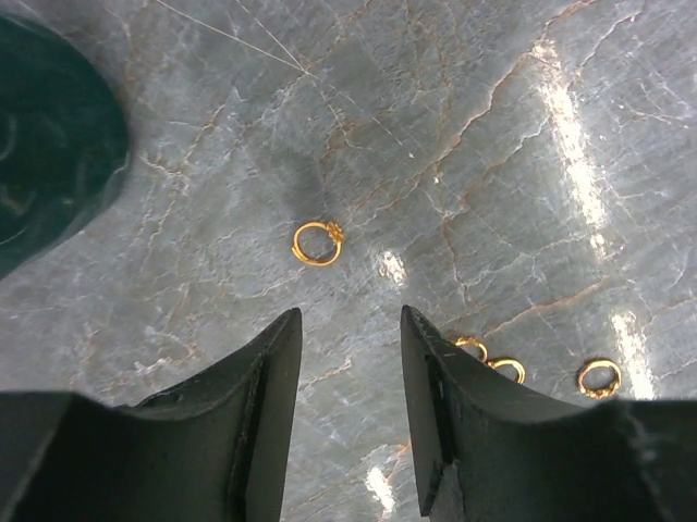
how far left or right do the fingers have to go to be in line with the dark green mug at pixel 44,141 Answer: 3.6 inches to the left
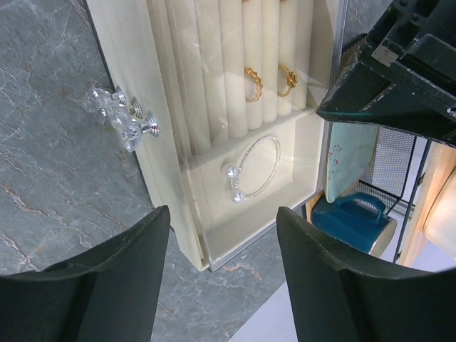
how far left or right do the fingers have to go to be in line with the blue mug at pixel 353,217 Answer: 7.7 inches to the right
